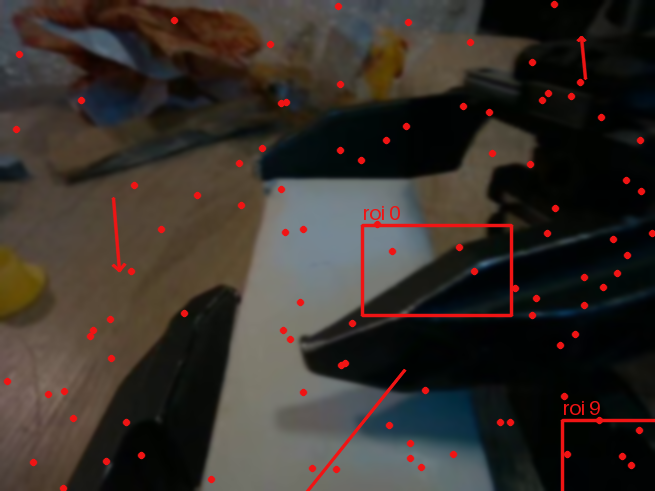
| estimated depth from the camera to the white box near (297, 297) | 88 mm. |
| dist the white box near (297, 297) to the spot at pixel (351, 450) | 33 mm. |
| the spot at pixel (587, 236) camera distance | 61 mm. |
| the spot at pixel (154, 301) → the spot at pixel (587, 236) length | 160 mm. |
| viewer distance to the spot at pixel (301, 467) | 63 mm. |
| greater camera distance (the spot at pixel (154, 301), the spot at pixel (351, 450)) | The spot at pixel (154, 301). |
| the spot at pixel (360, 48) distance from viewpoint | 256 mm. |
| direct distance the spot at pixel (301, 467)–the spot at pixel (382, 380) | 18 mm. |
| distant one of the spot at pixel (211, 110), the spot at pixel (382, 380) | The spot at pixel (211, 110). |
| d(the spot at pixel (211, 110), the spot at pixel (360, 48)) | 103 mm. |
